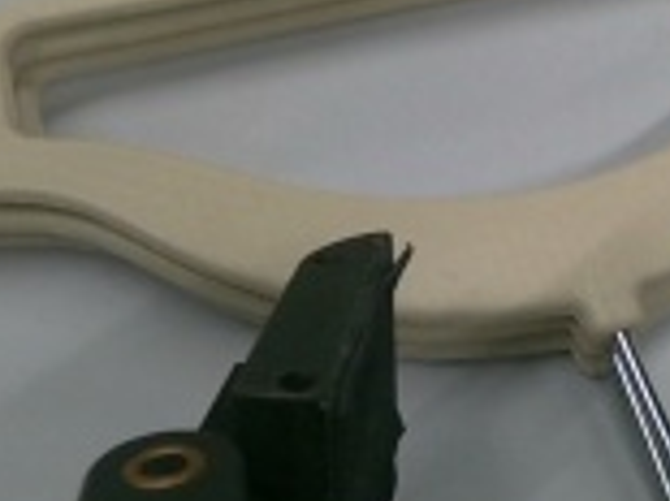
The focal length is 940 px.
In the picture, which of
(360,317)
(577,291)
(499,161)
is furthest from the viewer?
(499,161)

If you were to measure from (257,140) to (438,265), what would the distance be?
40 mm

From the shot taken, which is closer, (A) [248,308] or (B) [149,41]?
(A) [248,308]

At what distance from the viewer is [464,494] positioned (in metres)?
0.128

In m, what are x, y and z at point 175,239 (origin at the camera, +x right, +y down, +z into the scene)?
(-0.022, -0.001, 0.136)

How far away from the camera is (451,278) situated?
131mm

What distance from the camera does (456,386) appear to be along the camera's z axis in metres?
0.135

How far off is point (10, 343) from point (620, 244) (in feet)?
0.290

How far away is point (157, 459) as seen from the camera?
0.239 feet

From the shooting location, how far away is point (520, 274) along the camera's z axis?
13.1 cm

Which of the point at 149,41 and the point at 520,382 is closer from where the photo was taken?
the point at 520,382

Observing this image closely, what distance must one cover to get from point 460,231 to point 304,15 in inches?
2.06

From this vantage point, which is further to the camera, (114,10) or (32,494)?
(114,10)

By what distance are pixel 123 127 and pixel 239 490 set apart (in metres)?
0.100

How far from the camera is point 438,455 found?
131mm

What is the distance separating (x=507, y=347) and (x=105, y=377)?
5.7 centimetres

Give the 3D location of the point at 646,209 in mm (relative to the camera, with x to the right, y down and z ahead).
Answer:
(47, -6, 135)

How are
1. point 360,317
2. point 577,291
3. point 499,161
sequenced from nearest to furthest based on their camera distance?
point 360,317 → point 577,291 → point 499,161

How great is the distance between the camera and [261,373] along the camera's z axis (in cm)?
7.6

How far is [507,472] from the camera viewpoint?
0.423 ft

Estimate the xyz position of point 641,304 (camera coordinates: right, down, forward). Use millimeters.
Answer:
(45, 8, 133)

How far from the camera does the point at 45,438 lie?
134 millimetres

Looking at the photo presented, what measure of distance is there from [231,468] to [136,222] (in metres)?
0.073
